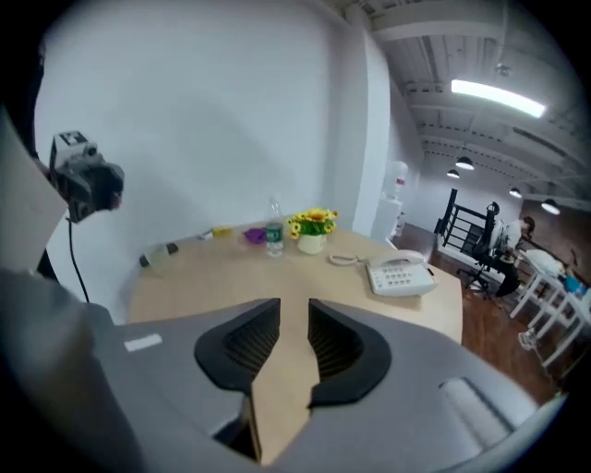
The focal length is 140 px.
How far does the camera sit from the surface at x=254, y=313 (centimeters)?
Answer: 7.9 centimetres
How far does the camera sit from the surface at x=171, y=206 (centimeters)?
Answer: 50.4 centimetres
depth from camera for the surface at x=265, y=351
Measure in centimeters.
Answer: 8.2 centimetres
